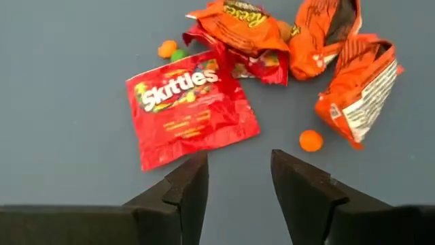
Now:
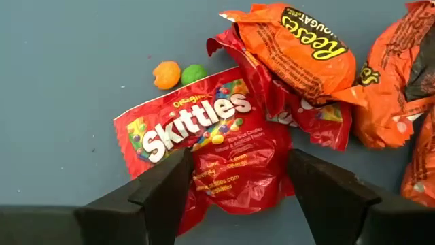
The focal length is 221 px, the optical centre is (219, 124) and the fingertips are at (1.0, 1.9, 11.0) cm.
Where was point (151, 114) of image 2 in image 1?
[150, 80]
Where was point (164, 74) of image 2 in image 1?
[165, 48]
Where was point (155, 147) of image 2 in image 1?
[150, 101]
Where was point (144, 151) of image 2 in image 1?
[142, 103]
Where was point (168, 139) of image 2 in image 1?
[158, 97]
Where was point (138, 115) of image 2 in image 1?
[142, 80]
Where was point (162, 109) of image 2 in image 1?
[157, 77]
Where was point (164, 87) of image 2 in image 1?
[164, 56]
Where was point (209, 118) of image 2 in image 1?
[187, 85]
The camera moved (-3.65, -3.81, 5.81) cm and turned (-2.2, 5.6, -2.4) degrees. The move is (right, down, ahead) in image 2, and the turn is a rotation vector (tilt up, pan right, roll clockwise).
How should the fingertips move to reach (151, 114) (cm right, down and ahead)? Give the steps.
Match in image 1: (150, 80)
Lens distortion: small
With the camera's turn undone = (150, 80) rotated by (2.2, -5.6, 2.4) degrees = (127, 66)
Parallax in y = 66 - 114 = -48 px
Pixels from centre = 66 - 124 = -58 px
Depth = (focal length × move down - pixels from centre × move ahead) / parallax = (221 × (-3.81) - (-58) × 5.81) / (-48) = (-842.01 - (-336.98)) / (-48) = -505.03 / (-48) = 10.5 cm
Right of the camera = (x - centre x) × depth / focal length = (151 - 219) × 10.5 / 221 = -3.2 cm
Down from the camera = (y - centre y) × depth / focal length = (114 - 124) × 10.5 / 221 = -0.5 cm
Offset = (right, down, depth) - fingertips = (-3.2, -0.5, 10.5) - (1.0, 1.9, 11.0) = (-4.2, -2.4, -0.5) cm
Between the fingers? no
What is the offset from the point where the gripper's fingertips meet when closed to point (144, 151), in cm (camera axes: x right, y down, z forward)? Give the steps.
Match in image 1: (142, 103)
Lens distortion: small
With the camera's turn undone = (142, 103) rotated by (2.2, -5.6, 2.4) degrees = (118, 90)
Parallax in y = 90 - 151 = -61 px
Pixels from centre = 90 - 124 = -34 px
Depth = (focal length × move down - pixels from centre × move ahead) / parallax = (221 × (-3.81) - (-34) × 5.81) / (-61) = (-842.01 - (-197.54)) / (-61) = -644.47 / (-61) = 10.6 cm
Right of the camera = (x - centre x) × depth / focal length = (144 - 219) × 10.6 / 221 = -3.6 cm
Down from the camera = (y - centre y) × depth / focal length = (151 - 124) × 10.6 / 221 = 1.3 cm
Offset = (right, down, depth) - fingertips = (-3.6, 1.3, 10.6) - (1.0, 1.9, 11.0) = (-4.6, -0.6, -0.4) cm
Between the fingers? maybe
